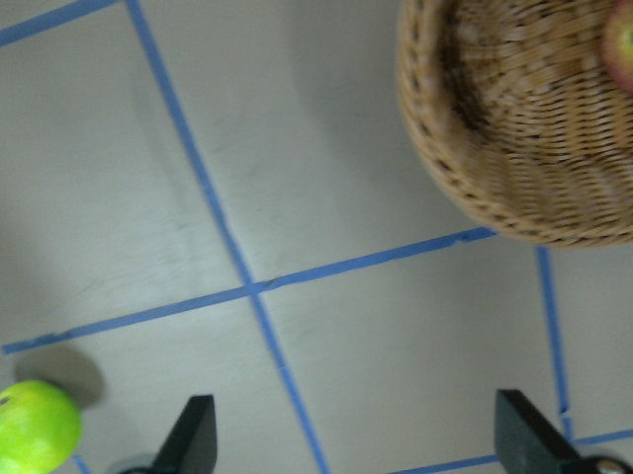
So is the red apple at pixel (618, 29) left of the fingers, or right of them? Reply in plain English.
For alignment with the red apple at pixel (618, 29), the direction of travel is right.
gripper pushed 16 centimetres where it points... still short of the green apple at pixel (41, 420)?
yes
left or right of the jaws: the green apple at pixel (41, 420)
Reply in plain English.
Relative to the end effector, the green apple at pixel (41, 420) falls on the left.
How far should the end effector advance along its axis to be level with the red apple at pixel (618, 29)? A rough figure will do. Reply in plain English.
Counting only the direction the gripper points, the red apple at pixel (618, 29) is ahead of the jaw tips by 12 centimetres.
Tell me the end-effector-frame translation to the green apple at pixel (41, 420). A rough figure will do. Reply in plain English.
In the end effector's own frame, reaching the green apple at pixel (41, 420) takes a move of 25 centimetres left, 12 centimetres down and 21 centimetres forward.
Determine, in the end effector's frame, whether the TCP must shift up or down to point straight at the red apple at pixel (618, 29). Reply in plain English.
To aim directly at the red apple at pixel (618, 29), the end effector must shift, in its own frame, up.
